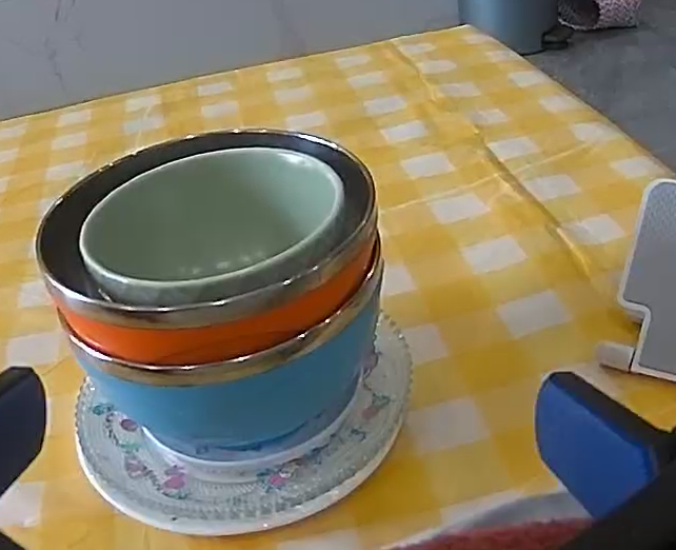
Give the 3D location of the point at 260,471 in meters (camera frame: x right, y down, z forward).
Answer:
(-0.028, 0.074, 0.291)

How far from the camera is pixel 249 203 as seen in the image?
28.8 cm

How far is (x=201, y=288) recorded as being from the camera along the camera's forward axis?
0.234 metres

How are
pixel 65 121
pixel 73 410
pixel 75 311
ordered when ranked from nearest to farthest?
pixel 75 311
pixel 73 410
pixel 65 121

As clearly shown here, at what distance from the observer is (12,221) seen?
0.500 metres

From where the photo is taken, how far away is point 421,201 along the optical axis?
0.458 m

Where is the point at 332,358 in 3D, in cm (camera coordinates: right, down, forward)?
(-0.2, 2.8, 26.7)

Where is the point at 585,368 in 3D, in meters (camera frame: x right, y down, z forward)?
(0.106, 0.041, 0.326)

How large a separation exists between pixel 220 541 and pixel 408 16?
1.747 metres

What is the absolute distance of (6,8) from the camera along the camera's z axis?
164.9 cm

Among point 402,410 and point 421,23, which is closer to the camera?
point 402,410

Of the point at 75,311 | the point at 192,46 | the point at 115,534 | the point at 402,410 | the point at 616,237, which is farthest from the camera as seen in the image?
the point at 192,46

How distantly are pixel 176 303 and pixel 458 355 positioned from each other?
151 millimetres

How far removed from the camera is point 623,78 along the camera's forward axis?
1555 mm

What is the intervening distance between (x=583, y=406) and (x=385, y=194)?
359mm

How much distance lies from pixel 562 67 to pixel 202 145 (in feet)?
4.871

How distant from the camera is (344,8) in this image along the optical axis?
1.818 m

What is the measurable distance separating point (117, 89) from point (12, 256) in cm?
145.2

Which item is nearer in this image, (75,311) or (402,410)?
(75,311)

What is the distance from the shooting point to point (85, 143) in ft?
1.928

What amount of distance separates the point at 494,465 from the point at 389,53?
0.465 m

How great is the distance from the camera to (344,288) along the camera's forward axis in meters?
0.258

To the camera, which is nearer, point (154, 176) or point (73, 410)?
point (154, 176)
